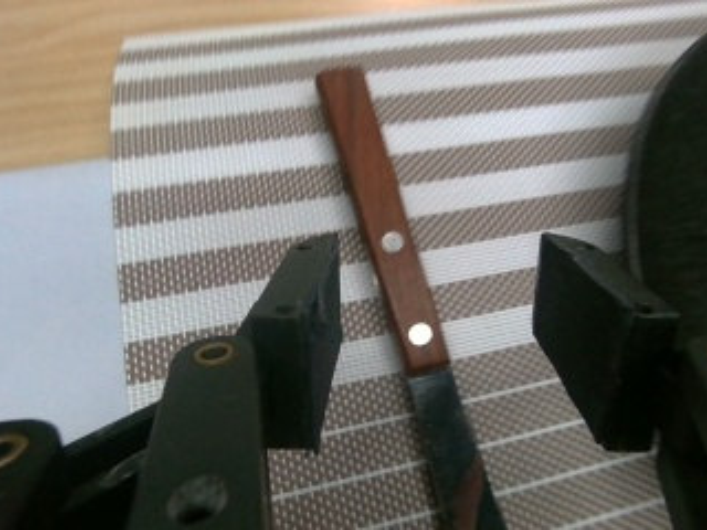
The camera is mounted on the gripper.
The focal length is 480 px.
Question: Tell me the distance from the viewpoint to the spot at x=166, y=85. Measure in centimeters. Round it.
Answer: 17 cm

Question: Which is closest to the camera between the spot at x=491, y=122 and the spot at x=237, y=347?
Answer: the spot at x=237, y=347

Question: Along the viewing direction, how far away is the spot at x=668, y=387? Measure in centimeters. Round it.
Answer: 7 cm

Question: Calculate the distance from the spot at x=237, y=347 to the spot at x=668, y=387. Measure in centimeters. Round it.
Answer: 7 cm

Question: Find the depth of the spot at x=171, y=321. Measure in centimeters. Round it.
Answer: 14 cm

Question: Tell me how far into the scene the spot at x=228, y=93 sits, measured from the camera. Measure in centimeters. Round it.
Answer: 16 cm

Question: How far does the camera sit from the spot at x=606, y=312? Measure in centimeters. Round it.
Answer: 8 cm

